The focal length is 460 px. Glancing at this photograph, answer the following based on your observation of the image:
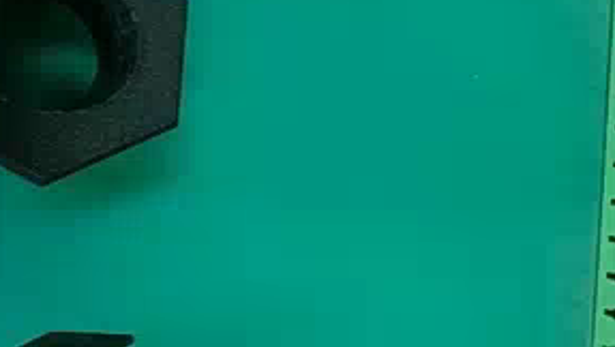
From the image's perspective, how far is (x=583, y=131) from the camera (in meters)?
0.563

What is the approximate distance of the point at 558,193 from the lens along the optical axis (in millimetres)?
556

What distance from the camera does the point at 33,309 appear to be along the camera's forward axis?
38.4 cm

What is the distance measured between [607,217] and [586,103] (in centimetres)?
15.8

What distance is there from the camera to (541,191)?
21.44 inches

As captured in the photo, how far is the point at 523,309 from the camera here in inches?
22.09

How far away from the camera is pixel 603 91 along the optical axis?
1.894ft

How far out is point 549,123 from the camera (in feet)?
1.766

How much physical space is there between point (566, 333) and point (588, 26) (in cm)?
40.9

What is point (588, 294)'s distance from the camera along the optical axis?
59.8cm

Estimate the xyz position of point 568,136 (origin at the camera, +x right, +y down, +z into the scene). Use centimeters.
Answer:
(33.2, -4.8, 55.3)

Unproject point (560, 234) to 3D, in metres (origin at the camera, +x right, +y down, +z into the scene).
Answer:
(0.327, 0.080, 0.567)

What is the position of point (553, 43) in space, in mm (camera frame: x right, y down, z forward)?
(302, -160, 533)

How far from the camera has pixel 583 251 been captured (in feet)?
1.929
